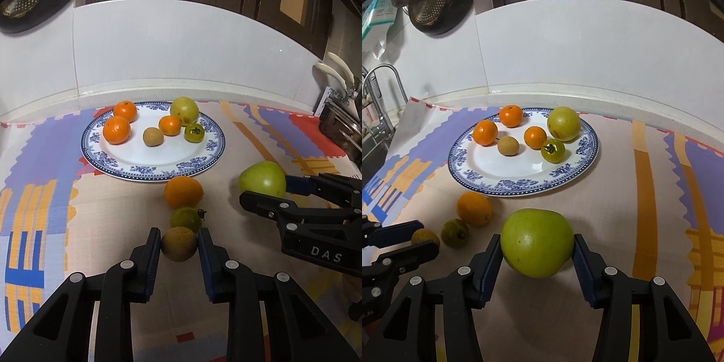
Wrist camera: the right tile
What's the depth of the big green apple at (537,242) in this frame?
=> Depth: 8.7 centimetres.
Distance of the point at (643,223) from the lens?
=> It's about 14.8 centimetres away.
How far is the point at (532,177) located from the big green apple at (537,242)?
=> Roughly 11.0 centimetres.
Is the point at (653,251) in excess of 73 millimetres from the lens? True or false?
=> true
